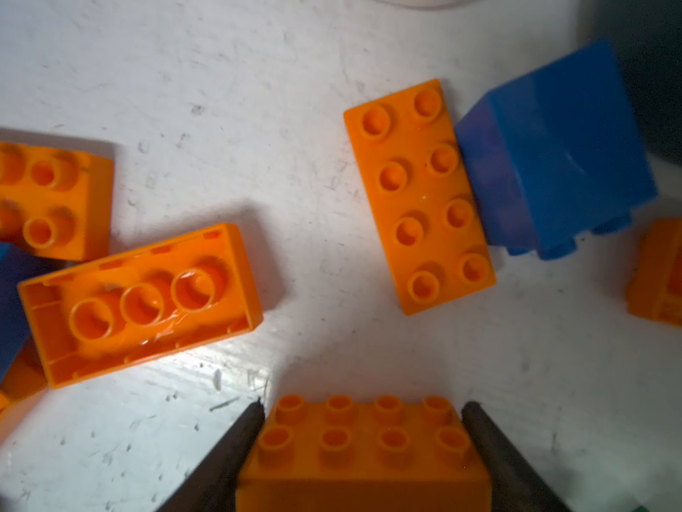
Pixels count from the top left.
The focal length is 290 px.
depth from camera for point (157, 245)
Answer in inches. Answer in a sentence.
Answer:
The depth is 3.6 inches.
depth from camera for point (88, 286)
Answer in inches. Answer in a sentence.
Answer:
The depth is 3.9 inches.
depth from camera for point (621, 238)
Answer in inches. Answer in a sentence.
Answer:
The depth is 3.7 inches.
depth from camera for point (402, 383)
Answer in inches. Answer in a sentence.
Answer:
The depth is 4.0 inches.
